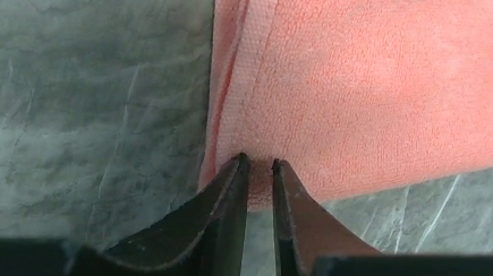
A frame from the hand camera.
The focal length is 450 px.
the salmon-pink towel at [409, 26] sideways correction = Right 2.3 in.
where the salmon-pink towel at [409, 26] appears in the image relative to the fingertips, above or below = Above.
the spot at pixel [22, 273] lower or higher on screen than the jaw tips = Lower.
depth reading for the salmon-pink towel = 7.0 in.
